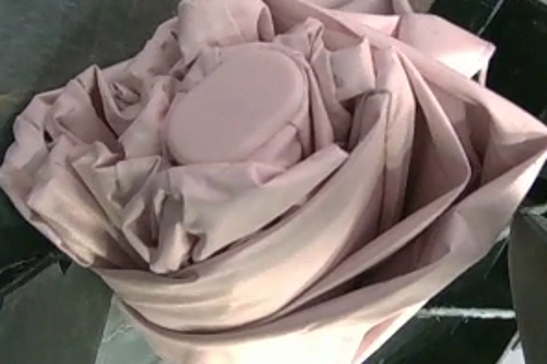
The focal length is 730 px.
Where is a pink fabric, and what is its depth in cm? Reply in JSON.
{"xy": [279, 178], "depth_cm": 11.0}
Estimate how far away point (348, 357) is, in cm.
14.6
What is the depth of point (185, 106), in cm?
11.5
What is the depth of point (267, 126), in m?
0.112
